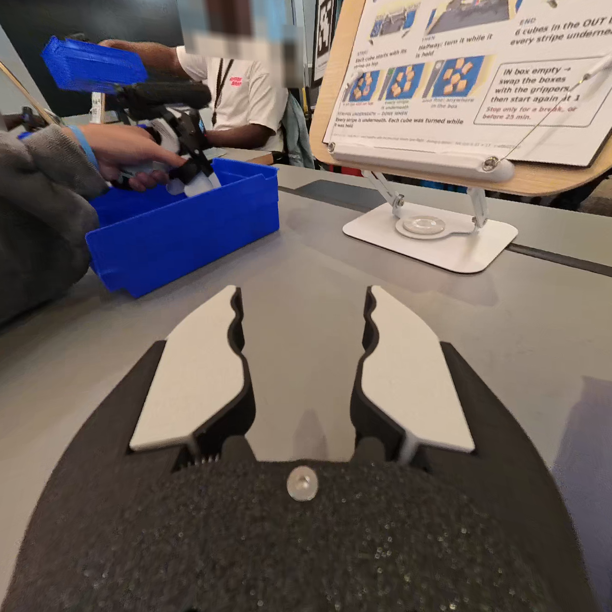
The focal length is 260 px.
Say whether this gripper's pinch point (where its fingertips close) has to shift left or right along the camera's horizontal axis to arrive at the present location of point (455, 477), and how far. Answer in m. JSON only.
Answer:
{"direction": "right", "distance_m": 0.032}

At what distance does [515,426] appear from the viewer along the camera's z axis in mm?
64

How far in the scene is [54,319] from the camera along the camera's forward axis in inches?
13.46

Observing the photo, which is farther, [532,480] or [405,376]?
[405,376]

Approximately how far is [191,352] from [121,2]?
14.576ft

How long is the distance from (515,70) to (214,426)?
345 millimetres

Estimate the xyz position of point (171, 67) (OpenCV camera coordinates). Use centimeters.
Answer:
(-60.0, -106.1, 114.1)

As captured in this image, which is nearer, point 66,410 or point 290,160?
point 66,410

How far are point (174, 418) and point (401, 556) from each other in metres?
0.055

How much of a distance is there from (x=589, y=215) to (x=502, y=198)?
1.691m

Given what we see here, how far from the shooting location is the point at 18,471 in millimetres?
198

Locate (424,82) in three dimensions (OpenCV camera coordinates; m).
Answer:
(0.124, -0.234, 0.269)

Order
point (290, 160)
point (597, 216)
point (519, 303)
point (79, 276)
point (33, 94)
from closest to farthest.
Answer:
1. point (519, 303)
2. point (79, 276)
3. point (597, 216)
4. point (290, 160)
5. point (33, 94)

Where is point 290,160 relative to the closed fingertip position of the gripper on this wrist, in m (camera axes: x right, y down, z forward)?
(-0.078, -0.734, 1.166)

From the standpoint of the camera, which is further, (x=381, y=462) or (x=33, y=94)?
(x=33, y=94)

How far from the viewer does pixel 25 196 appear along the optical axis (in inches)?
11.04

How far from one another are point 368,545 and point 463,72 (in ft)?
1.183

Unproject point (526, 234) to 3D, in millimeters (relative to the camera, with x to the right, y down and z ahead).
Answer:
(323, -105, 377)

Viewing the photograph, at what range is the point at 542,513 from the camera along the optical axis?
4.9cm

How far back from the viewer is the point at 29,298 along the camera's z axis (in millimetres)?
332

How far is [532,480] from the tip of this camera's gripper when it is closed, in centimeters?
11.2

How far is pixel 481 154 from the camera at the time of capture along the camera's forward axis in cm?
22.7

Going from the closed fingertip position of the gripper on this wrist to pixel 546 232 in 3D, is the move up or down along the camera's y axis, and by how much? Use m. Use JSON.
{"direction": "up", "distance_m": 0.098}

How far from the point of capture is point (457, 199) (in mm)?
495

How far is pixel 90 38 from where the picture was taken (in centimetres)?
259.9

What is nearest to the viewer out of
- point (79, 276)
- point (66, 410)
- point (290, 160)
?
point (66, 410)

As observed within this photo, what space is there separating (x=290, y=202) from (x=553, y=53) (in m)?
0.446
